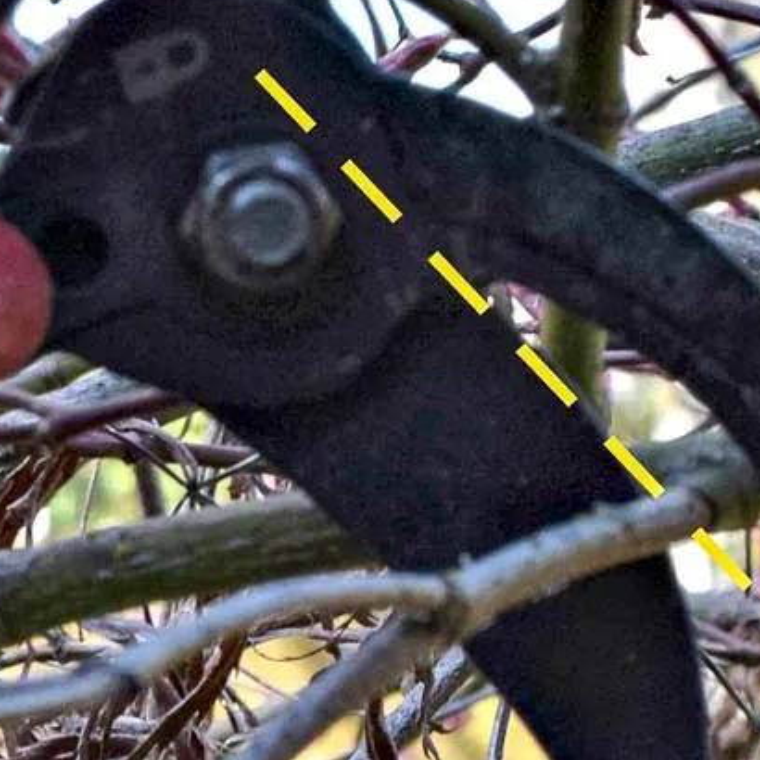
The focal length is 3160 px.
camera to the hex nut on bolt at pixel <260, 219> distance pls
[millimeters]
273 mm.

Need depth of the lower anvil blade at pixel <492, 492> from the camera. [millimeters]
286 mm.

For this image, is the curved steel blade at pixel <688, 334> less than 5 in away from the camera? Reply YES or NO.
NO.

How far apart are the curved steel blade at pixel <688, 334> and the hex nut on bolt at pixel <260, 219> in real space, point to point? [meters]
0.038 m.

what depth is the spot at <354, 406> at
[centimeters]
28.3 cm.

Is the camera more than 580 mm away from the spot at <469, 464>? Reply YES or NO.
NO.

